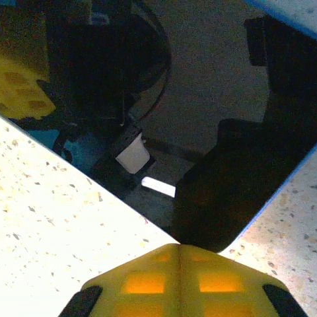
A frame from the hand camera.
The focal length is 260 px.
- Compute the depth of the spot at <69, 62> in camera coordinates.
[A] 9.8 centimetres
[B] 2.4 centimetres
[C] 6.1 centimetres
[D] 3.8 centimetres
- A
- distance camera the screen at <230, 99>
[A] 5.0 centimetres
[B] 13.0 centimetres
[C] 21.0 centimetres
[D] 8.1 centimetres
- D
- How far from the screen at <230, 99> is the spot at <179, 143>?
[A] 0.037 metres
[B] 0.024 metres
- B
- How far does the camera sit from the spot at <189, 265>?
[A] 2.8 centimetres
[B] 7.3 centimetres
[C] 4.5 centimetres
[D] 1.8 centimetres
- B
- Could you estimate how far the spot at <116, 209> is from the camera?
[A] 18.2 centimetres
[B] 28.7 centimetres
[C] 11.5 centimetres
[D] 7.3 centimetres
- C
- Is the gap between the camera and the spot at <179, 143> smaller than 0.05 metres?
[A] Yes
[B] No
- B
